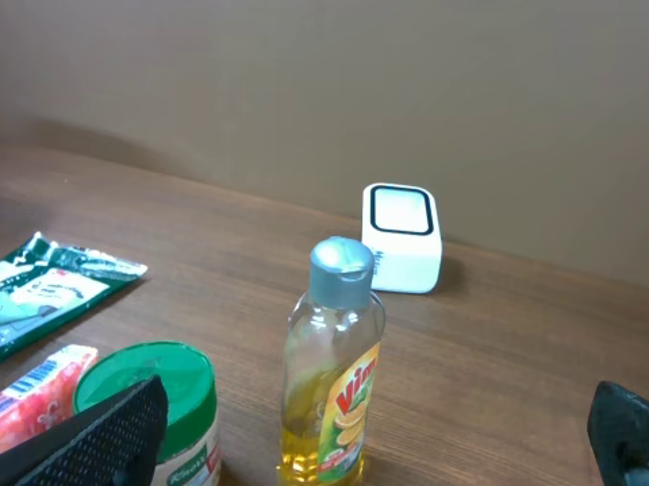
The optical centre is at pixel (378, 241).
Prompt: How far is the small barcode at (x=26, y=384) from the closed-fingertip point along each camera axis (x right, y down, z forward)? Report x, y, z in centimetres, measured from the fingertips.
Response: (-20.1, 4.7, 15.3)

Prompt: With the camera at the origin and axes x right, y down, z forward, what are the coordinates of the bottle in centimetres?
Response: (-2.0, 4.0, 21.0)

